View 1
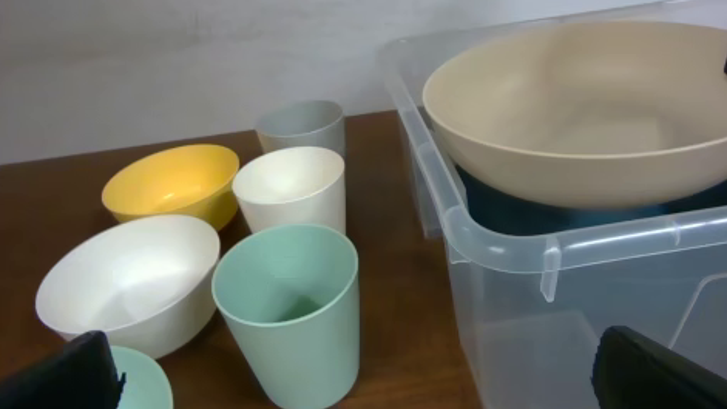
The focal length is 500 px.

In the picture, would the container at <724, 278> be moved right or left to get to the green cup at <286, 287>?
left
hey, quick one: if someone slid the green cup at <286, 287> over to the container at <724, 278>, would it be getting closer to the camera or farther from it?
closer
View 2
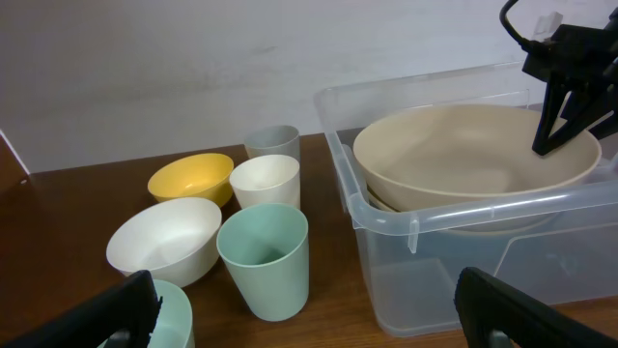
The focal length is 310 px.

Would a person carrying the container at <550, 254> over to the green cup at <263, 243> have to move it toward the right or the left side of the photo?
left
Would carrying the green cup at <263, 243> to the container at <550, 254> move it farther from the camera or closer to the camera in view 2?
closer
